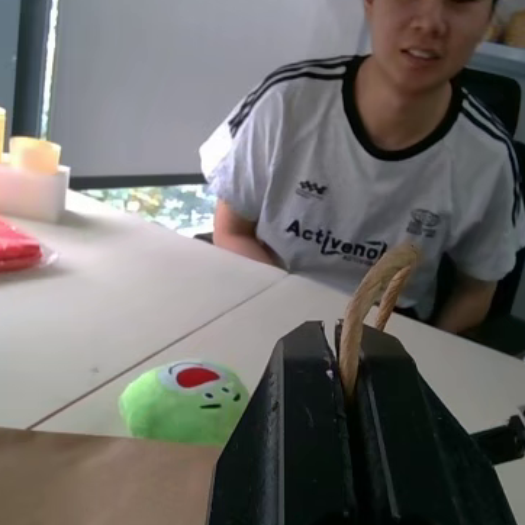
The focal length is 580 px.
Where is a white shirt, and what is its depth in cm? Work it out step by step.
Pixel: (295, 164)
Edges: (272, 74), (475, 277)
Size in the image = √((475 − 272)² + (277 − 74)²) = 287 px
Physical size ≈ 44.5 cm
Distance from the camera = focal length × physical size / size in the image = 580 × 44.5 / 287 = 89.9 cm
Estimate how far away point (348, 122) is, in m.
0.84
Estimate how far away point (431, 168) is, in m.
0.84
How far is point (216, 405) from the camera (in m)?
0.34
